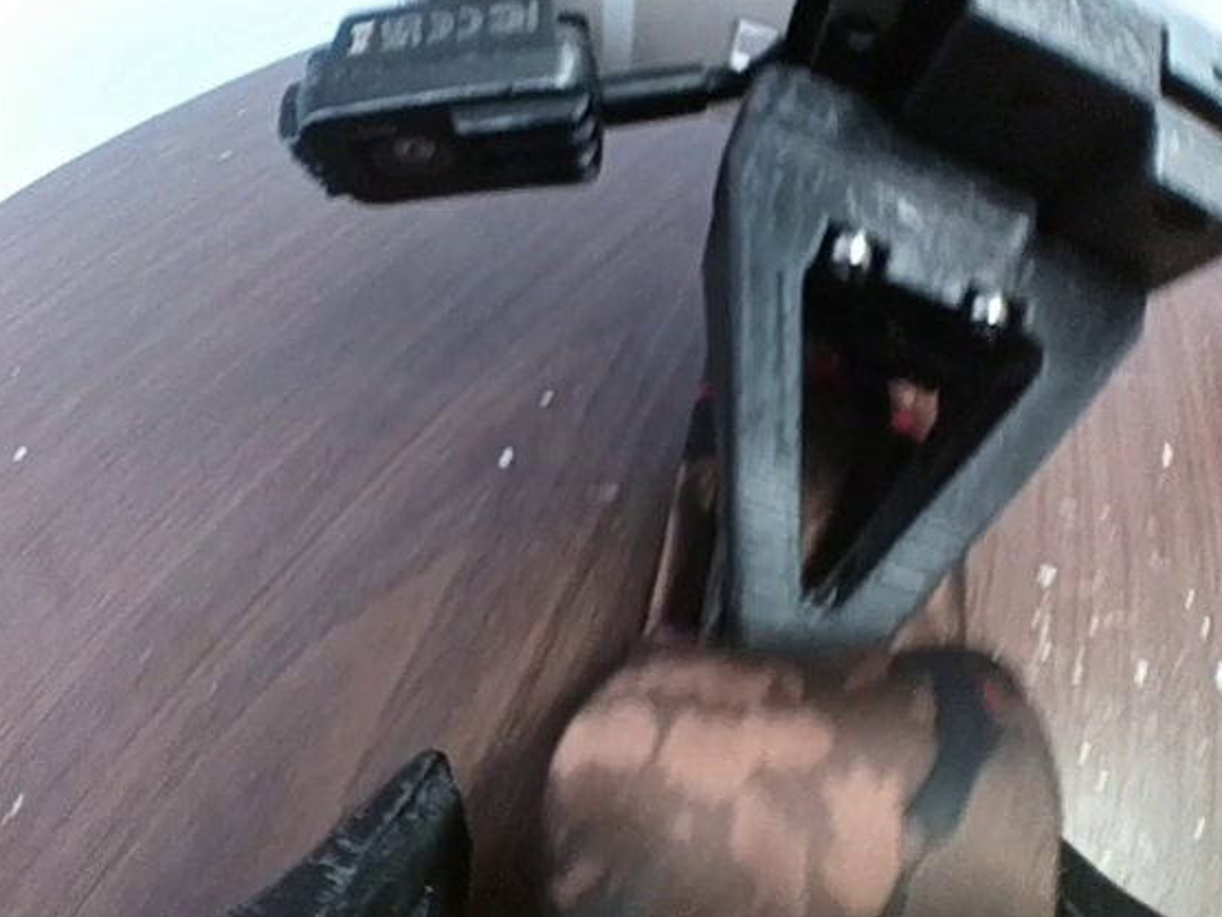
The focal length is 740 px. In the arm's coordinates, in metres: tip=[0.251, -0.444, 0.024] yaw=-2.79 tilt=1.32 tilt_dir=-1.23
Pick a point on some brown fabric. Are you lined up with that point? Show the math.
Brown fabric: pixel (869, 788)
Spot straight below the gripper: (696, 799)
Gap right in the image ≈ 0.014 m
Gap up in the image ≈ -0.013 m
Image right, in the arm's axes = (cos(yaw), sin(yaw)) = (cos(-2.79), sin(-2.79)) = (-0.939, -0.344)
Image up, in the arm's axes = (-sin(yaw), cos(yaw)) = (0.344, -0.939)
Move = gap right · image right + gap up · image up = 0.014 · (-0.939, -0.344) + (-0.013) · (0.344, -0.939) = (-0.018, 0.007) m
New position = tip + move = (0.251, -0.444) + (-0.018, 0.007) = (0.233, -0.437) m
Distance to move = √((-0.018)² + 0.007²) = 0.019 m
Lined up (within 0.02 m)? 0.019 < 0.02, so yes
